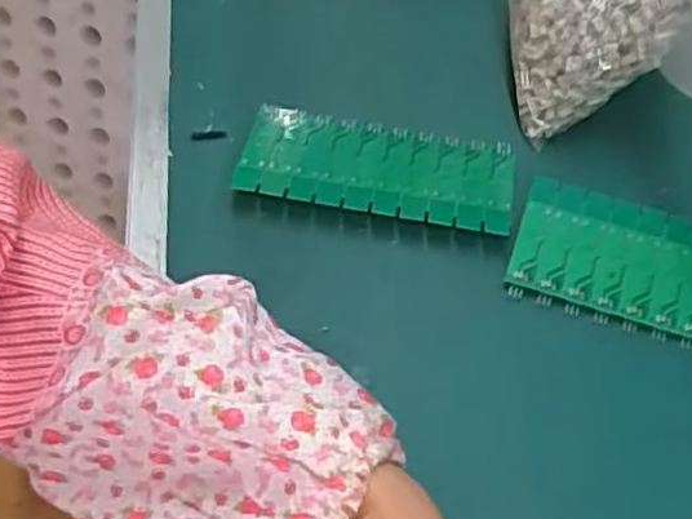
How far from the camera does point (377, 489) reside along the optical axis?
0.267 meters

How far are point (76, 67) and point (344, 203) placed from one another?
81.2 cm

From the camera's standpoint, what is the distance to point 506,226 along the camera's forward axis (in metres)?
0.388

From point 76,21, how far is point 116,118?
13.5 cm

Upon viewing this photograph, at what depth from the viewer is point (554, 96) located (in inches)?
16.32

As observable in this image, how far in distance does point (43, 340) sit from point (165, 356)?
2.19 inches

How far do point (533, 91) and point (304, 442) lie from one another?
0.248 meters

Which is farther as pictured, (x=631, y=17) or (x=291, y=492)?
(x=631, y=17)

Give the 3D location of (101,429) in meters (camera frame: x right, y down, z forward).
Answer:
(-0.084, 0.059, 0.280)

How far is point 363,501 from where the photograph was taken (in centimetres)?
26.5

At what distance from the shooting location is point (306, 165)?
1.326 ft

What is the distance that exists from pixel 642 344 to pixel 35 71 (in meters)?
0.965

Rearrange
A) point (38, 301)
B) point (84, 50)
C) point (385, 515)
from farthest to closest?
1. point (84, 50)
2. point (38, 301)
3. point (385, 515)

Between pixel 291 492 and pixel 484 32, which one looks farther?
pixel 484 32

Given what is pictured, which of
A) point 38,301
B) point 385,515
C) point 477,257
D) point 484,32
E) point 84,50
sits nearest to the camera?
point 385,515

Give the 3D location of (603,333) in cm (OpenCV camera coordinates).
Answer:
(12.2, 3.5, 36.9)

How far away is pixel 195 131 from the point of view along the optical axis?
1.416 ft

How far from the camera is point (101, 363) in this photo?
28.1cm

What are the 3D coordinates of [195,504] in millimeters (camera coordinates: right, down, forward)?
(-52, 86, 284)

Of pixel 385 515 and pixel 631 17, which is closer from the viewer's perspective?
pixel 385 515

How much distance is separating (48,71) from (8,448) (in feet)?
2.967

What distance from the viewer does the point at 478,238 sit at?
38.6 cm

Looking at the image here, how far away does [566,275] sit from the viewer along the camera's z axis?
37.6 cm
